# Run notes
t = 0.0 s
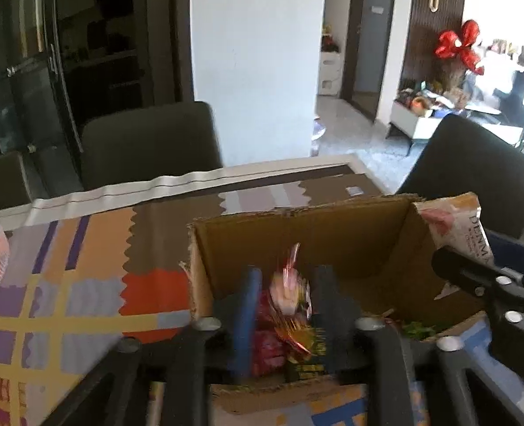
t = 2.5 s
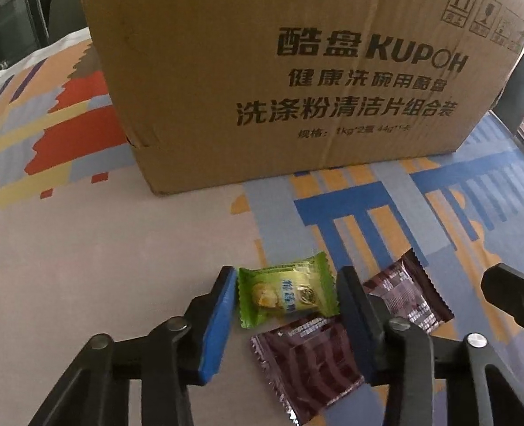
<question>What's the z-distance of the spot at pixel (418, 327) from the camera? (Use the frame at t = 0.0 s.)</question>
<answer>0.250 m.</answer>
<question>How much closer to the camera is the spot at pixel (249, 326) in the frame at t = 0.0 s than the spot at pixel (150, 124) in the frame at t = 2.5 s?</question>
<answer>0.023 m.</answer>
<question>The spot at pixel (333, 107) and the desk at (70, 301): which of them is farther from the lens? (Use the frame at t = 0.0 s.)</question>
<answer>The spot at pixel (333, 107).</answer>
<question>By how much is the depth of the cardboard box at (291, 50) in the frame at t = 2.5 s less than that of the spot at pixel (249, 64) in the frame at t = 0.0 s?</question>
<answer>1.010 m.</answer>
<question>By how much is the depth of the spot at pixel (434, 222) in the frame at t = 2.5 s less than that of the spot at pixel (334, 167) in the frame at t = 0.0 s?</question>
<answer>0.427 m.</answer>
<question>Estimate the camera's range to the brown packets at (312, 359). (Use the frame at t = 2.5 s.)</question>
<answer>0.100 m.</answer>
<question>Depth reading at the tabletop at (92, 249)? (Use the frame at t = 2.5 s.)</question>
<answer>0.134 m.</answer>
